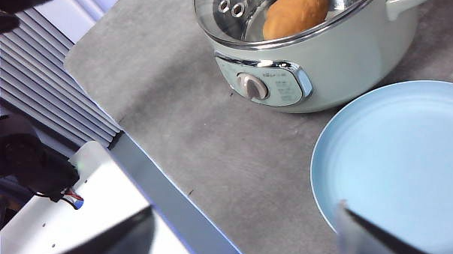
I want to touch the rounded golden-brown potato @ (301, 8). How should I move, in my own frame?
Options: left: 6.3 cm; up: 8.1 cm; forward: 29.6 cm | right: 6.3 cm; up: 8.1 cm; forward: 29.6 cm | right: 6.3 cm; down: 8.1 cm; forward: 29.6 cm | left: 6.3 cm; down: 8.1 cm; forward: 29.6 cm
right: 6.3 cm; up: 8.1 cm; forward: 29.6 cm

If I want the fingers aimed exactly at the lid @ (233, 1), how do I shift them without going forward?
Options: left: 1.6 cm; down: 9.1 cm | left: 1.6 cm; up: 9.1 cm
left: 1.6 cm; up: 9.1 cm

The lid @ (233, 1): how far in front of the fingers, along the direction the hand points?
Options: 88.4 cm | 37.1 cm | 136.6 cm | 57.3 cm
37.1 cm

